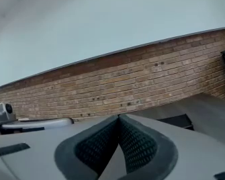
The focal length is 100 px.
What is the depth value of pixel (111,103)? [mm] Around 1171 mm.
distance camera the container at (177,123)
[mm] Around 535 mm.
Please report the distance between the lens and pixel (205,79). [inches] Around 34.5 in.
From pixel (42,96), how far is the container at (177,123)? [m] Around 1.670 m.
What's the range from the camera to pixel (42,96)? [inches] Around 55.5 in.
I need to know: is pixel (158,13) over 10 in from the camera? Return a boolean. True
